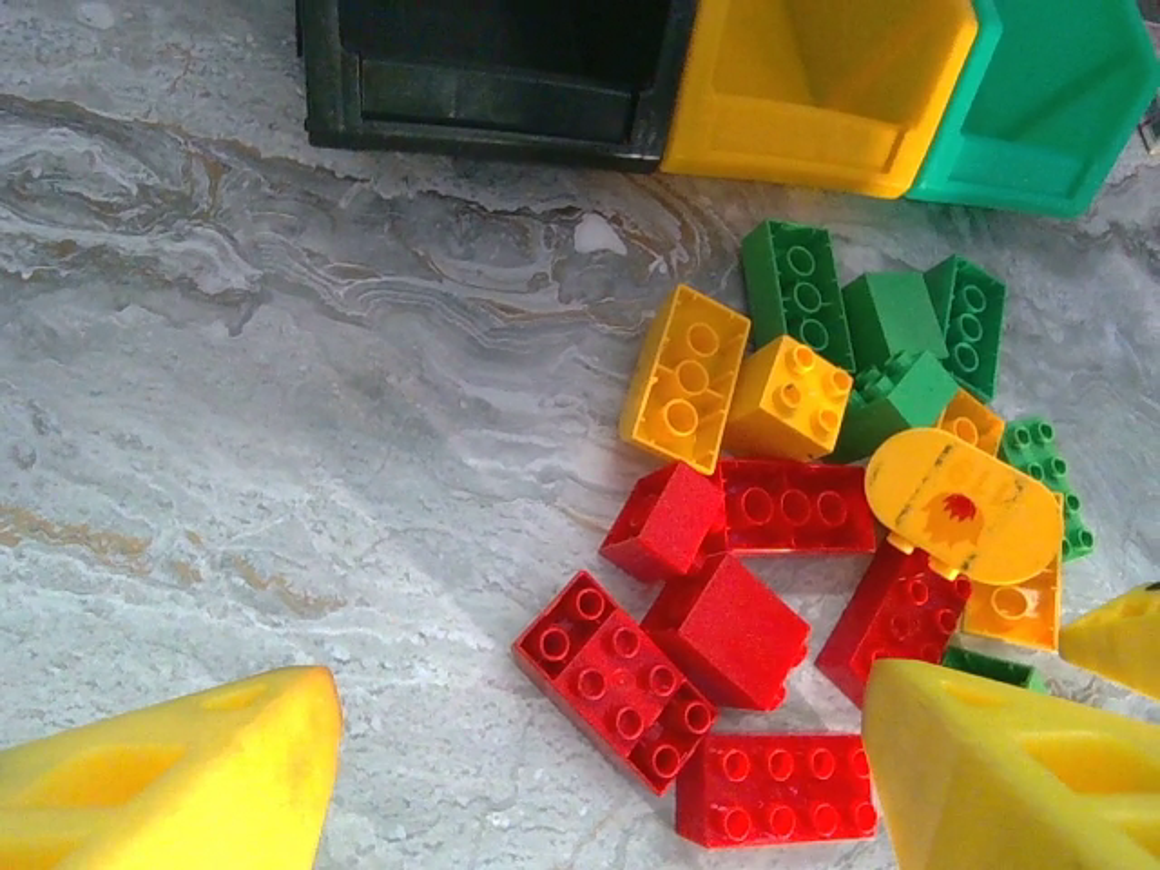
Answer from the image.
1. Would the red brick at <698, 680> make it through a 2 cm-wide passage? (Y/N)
N
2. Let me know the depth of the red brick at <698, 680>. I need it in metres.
0.225 m
